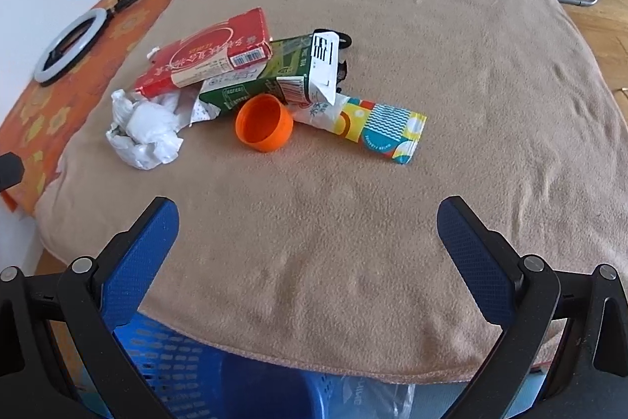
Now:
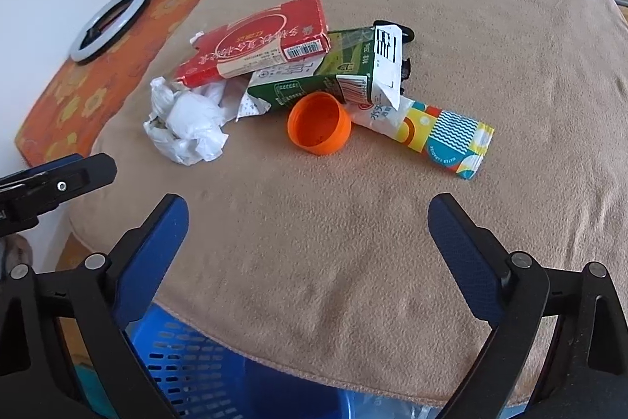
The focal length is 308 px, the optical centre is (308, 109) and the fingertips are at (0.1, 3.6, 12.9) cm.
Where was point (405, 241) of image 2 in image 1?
[349, 223]
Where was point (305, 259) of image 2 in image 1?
[257, 247]
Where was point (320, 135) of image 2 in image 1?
[264, 132]
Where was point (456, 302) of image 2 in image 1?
[405, 278]
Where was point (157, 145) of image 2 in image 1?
[119, 152]
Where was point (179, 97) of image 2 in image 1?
[138, 107]
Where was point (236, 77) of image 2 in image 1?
[189, 86]
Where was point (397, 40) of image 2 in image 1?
[333, 45]
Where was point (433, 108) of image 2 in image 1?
[367, 102]
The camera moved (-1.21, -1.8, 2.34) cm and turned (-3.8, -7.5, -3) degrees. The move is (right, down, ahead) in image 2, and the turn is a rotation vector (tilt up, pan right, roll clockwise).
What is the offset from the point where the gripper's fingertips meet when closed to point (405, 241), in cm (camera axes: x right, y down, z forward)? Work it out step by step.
Match in image 1: (349, 223)
Lens distortion: too large to triangulate
Depth ≈ 18.3 cm
Right of the camera ≈ 6.4 cm
Down from the camera ≈ 8.7 cm
From the fingertips = (right, down, depth) - fingertips = (6.4, 8.7, 18.3) - (0.1, 3.6, 12.9) = (6.3, 5.1, 5.4) cm
If I closed now, would that point be between the fingertips? no
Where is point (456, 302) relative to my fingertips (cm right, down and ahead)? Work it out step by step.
Match in image 1: (405, 278)
Lens distortion: too large to triangulate
Depth ≈ 14.9 cm
Right of the camera ≈ 9.3 cm
Down from the camera ≈ 12.1 cm
From the fingertips = (right, down, depth) - fingertips = (9.3, 12.1, 14.9) - (0.1, 3.6, 12.9) = (9.2, 8.5, 2.0) cm
If I closed now, would that point be between the fingertips? no
